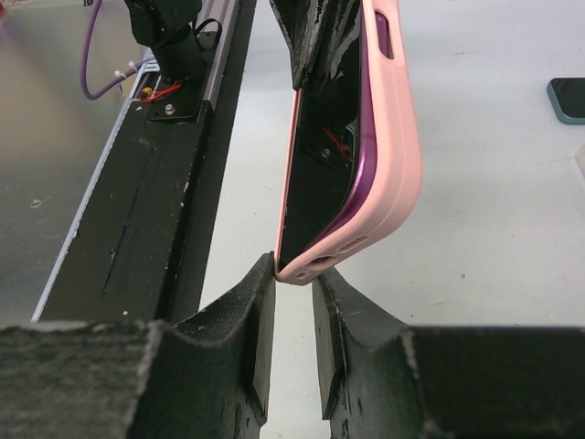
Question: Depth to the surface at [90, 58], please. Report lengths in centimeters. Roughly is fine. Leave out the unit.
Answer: 59

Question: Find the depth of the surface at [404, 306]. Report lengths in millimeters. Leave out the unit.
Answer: 319

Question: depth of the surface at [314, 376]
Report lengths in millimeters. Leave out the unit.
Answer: 297

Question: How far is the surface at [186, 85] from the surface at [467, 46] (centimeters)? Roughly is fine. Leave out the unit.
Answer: 40

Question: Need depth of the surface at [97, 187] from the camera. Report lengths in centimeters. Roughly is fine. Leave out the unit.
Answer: 43

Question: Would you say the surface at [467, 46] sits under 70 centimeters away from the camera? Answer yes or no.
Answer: yes

